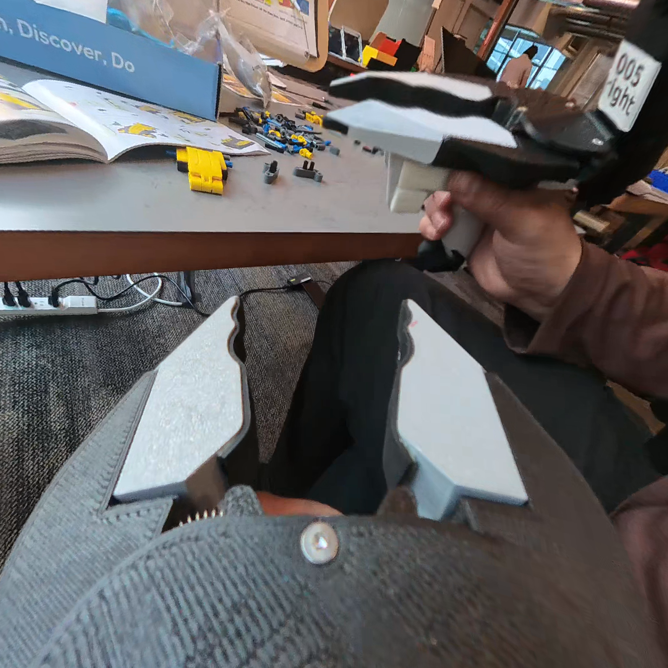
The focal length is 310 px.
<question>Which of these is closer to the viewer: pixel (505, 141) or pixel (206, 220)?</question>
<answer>Pixel (505, 141) is nearer the lens.</answer>
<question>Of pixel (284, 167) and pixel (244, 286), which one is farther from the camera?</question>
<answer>Pixel (244, 286) is the more distant one.</answer>
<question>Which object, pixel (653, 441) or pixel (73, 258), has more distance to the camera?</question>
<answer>Pixel (653, 441), by depth.</answer>
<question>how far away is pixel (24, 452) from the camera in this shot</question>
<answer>It's 62.2 centimeters away.</answer>
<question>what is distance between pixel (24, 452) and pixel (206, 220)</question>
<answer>Around 76.5 centimeters, point to point.</answer>
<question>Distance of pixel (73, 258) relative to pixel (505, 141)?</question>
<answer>24.5 centimeters</answer>
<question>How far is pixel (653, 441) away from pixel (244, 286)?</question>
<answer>116.1 centimeters or so.</answer>
